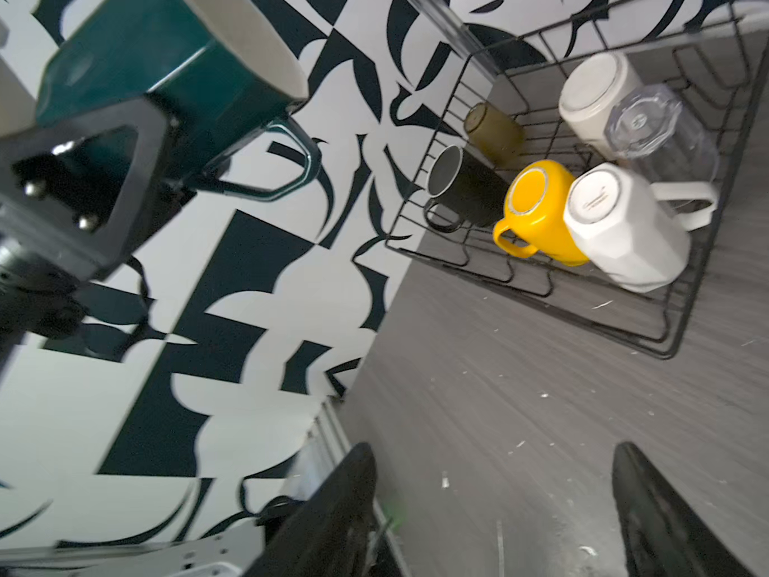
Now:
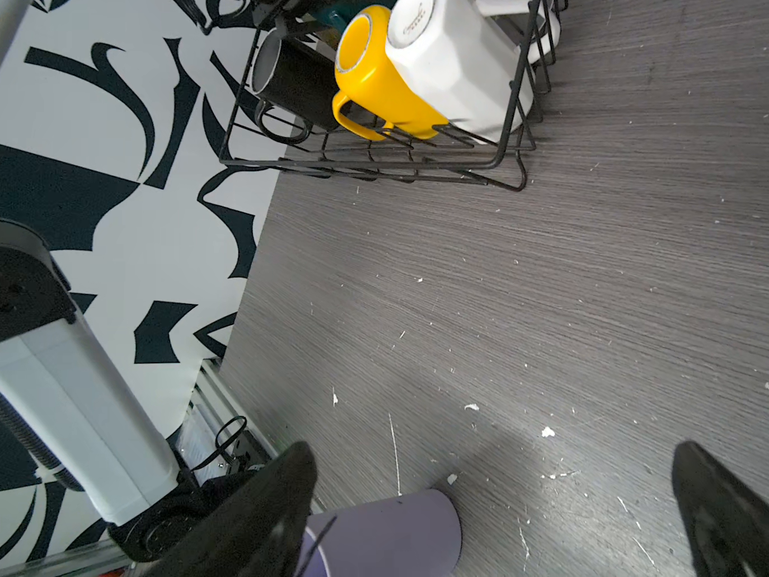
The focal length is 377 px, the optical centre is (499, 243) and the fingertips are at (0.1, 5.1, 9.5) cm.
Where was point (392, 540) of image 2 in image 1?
out of view
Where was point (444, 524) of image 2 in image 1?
out of view
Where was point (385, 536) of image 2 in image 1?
out of view
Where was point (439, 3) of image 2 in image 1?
[623, 194]
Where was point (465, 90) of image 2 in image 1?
[632, 260]
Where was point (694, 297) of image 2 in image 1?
out of view
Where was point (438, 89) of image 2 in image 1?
[607, 256]
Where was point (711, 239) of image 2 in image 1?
out of view
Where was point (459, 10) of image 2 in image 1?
[639, 198]
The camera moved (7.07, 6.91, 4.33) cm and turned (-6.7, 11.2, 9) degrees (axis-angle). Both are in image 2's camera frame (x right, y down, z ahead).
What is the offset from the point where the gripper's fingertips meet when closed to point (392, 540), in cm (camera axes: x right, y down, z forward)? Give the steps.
Match in image 1: out of view, so can't triangulate
Estimated depth ≈ 26.1 cm
Right of the camera ≈ -7.4 cm
Down from the camera ≈ 19.2 cm
Offset = (right, down, depth) - fingertips = (-7.4, 19.2, 26.1) - (0.1, 5.1, 9.5) = (-7.5, 14.1, 16.6) cm
Between the fingers? no
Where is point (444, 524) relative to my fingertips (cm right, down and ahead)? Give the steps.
Match in image 1: out of view, so can't triangulate
Estimated depth ≈ 30.4 cm
Right of the camera ≈ -4.4 cm
Down from the camera ≈ 21.1 cm
Offset = (right, down, depth) - fingertips = (-4.4, 21.1, 30.4) - (0.1, 5.1, 9.5) = (-4.5, 16.0, 20.9) cm
Between the fingers? no
